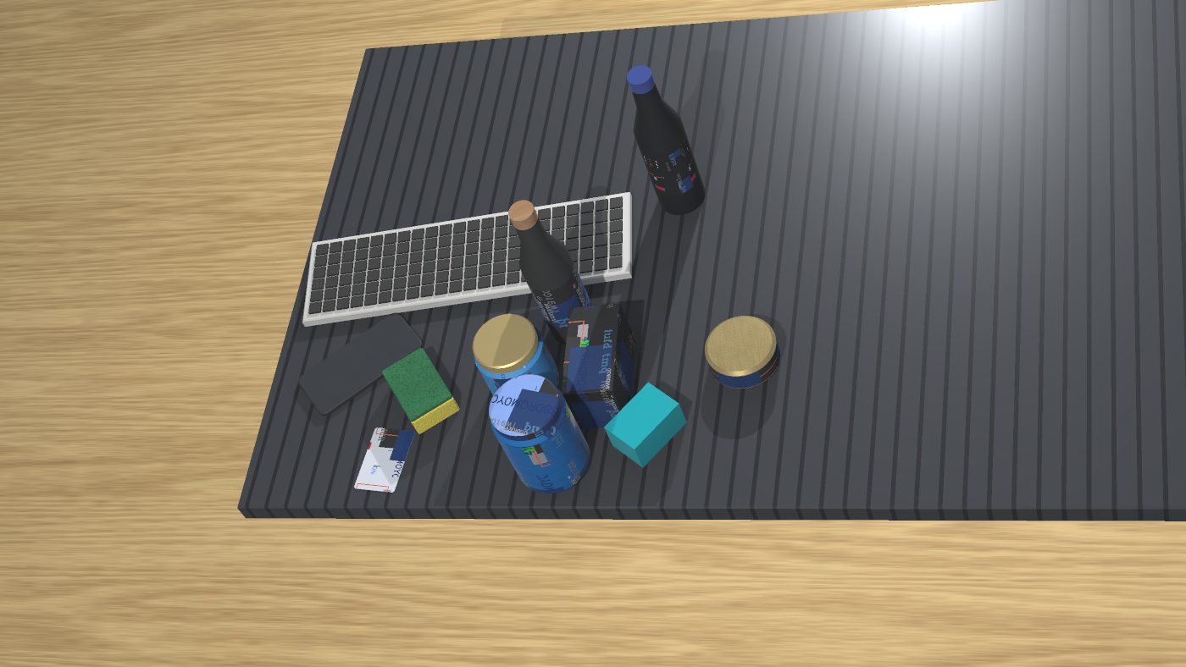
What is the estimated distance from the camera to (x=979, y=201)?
2.268 metres

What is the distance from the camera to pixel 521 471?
7.077ft

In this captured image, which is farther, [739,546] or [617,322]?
[739,546]

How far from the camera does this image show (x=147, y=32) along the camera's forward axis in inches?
159.92

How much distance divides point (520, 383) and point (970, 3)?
0.818 metres

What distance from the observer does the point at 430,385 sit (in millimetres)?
2282

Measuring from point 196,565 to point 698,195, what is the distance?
4.316 ft

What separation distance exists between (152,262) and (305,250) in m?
0.324

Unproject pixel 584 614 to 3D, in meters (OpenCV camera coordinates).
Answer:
(-0.013, 0.443, 2.978)

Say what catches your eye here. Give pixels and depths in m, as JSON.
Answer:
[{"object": "can", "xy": [742, 352], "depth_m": 2.190}, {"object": "bottle", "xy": [547, 270], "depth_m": 2.189}]

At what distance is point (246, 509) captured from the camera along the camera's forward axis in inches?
90.54

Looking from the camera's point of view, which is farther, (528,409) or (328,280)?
(328,280)

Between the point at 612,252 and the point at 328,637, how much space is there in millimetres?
1047

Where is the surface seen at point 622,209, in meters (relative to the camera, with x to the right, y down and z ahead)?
(0.037, -0.157, 2.386)

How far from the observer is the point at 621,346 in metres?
2.213

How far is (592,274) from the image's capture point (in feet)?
7.681

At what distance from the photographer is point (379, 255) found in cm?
244.8
